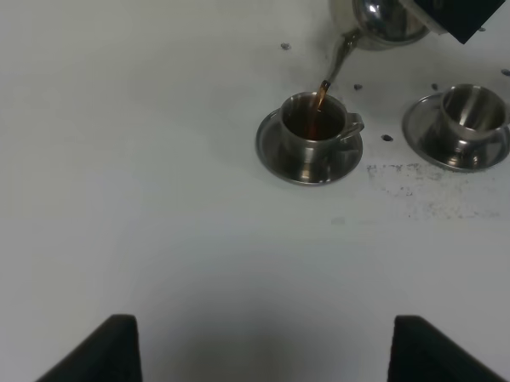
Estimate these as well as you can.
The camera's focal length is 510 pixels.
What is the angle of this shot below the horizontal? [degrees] 54
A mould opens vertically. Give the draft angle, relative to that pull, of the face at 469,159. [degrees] 67
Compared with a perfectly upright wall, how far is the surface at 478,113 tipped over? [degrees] 32
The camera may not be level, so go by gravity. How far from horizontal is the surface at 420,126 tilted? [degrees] 29
